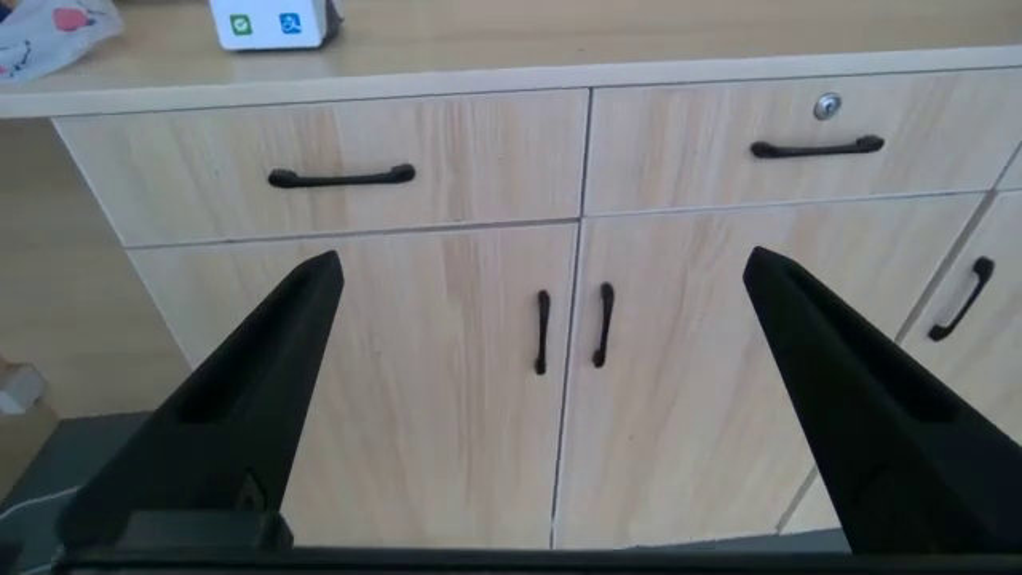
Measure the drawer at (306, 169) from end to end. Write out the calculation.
True size ≈ 44.6 cm
Endpoints: (90, 182), (581, 153)
Size in pixels = √((581 - 90)² + (182 - 153)²) = 492 px
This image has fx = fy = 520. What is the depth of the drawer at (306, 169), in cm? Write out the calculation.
Depth = focal length · true size / size in pixels = 520 · 44.6 / 492 = 47.1 cm
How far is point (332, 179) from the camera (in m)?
0.47
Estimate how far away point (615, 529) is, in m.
1.05
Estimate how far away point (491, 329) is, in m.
0.64
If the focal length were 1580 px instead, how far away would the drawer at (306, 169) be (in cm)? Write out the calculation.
Depth = focal length · true size / size in pixels = 1580 · 44.6 / 492 = 143.2 cm
